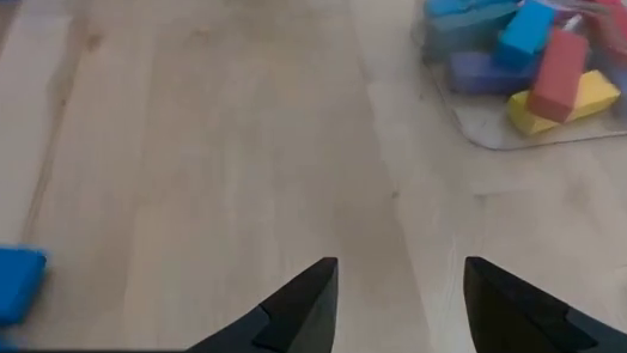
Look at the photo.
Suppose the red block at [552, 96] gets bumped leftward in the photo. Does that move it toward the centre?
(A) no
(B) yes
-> B
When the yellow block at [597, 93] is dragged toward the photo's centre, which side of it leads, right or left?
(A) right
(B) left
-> B
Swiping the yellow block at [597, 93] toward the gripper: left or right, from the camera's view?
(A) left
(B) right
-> A
